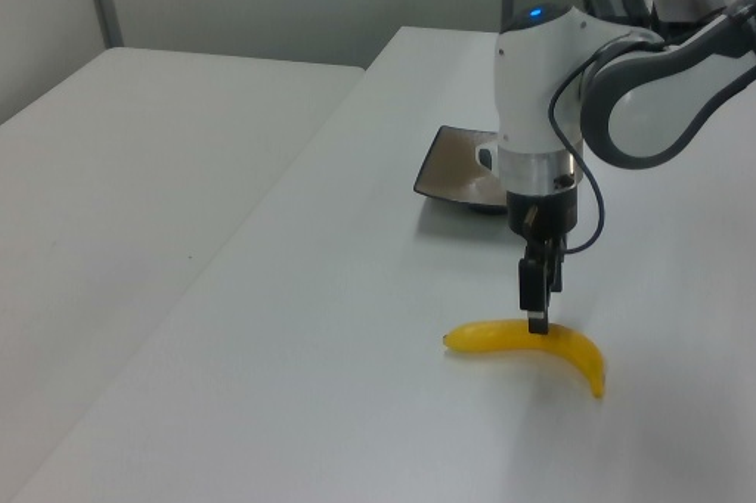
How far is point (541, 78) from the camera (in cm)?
86.9
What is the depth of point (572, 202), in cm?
95.3
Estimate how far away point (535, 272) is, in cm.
95.0
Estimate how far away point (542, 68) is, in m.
0.865
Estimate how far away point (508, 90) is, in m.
0.890
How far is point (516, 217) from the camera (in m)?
0.969
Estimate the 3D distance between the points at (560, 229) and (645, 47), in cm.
21.0
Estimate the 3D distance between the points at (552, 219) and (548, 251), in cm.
4.2
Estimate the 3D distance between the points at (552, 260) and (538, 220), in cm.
5.7
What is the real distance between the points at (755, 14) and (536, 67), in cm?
19.5
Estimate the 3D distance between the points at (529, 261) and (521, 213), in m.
0.053
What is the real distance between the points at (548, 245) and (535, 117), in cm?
15.2
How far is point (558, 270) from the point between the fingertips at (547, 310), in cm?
5.3
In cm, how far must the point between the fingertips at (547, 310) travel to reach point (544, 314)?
5.6
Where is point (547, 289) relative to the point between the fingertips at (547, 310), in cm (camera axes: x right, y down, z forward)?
-1.5, -2.6, -6.9
